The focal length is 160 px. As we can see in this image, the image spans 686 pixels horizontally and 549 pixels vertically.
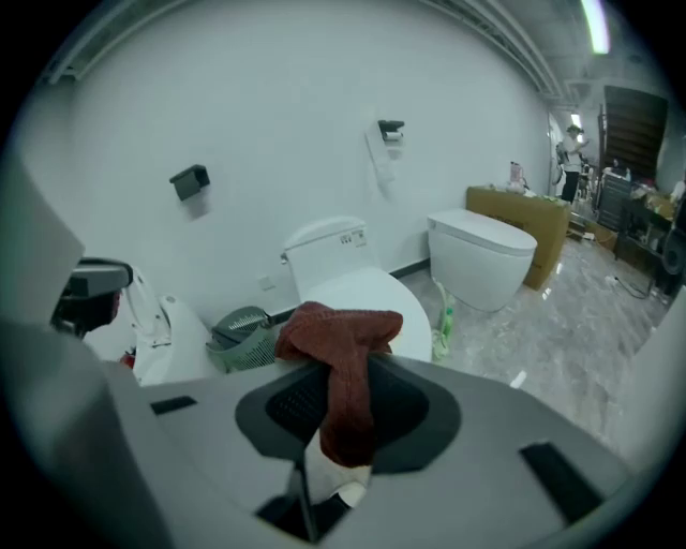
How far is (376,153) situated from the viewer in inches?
33.32

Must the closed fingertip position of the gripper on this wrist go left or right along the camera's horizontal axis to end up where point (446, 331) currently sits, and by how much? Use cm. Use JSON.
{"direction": "right", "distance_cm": 49.3}

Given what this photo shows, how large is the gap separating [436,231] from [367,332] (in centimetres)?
112.2

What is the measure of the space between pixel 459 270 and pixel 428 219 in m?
0.410

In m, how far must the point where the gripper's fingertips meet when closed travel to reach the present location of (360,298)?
0.424

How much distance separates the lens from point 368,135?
0.781 meters

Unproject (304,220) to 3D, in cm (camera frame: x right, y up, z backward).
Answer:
(-26.0, 31.1, -91.0)

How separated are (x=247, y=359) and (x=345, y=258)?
0.710m

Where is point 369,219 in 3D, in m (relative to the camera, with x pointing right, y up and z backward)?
(0.133, 0.357, -1.038)

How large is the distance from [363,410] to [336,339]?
0.049 metres

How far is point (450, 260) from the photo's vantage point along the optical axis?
3.207ft

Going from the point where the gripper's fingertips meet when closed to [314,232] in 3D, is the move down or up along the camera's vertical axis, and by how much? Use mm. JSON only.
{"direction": "up", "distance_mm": 222}

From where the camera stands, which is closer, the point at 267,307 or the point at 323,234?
the point at 323,234

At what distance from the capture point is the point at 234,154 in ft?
2.050

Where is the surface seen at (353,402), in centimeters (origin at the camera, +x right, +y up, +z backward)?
(0.2, -7.6, -8.0)

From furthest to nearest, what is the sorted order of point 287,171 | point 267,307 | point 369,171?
point 267,307 → point 369,171 → point 287,171

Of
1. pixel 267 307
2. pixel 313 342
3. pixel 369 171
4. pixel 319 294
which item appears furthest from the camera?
pixel 267 307

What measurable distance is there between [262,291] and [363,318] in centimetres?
108.8

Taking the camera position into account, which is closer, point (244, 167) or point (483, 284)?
point (244, 167)

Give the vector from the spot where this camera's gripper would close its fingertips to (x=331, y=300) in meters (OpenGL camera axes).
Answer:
(-0.052, -0.041, -0.433)

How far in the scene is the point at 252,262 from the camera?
0.907 m

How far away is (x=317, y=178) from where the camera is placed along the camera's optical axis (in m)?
0.828

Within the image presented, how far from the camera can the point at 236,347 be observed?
2.031 ft

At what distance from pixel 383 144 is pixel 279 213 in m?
0.738

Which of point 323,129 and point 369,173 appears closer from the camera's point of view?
point 323,129

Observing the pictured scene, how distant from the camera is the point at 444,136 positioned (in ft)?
2.977

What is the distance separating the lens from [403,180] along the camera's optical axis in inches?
38.85
